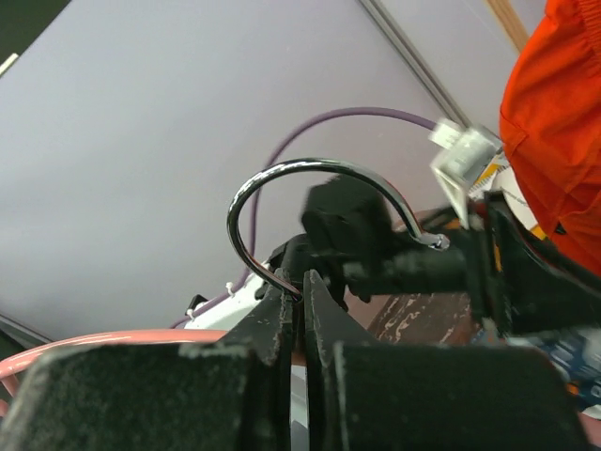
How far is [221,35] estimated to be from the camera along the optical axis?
0.754 meters

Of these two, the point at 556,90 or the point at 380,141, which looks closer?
the point at 556,90

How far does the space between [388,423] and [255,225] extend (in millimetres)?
831

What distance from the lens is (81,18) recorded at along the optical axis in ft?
2.177

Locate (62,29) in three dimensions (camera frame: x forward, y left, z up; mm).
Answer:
(656, 437, 361)

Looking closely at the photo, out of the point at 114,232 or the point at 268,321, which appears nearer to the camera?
the point at 268,321

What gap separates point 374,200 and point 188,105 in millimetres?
609

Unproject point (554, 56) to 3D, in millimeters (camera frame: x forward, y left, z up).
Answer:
(325, -224, 155)

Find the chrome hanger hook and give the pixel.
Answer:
[282,169]

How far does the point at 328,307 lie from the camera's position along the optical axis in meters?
0.100

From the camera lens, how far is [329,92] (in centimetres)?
86.2

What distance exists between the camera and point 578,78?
330mm

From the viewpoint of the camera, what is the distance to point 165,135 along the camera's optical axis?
748 millimetres

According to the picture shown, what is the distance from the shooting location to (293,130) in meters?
0.845

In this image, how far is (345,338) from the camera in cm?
7.9

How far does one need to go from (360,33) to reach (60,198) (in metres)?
0.743

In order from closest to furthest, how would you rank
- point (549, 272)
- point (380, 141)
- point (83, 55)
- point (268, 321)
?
1. point (268, 321)
2. point (549, 272)
3. point (83, 55)
4. point (380, 141)

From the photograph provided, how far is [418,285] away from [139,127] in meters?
0.648
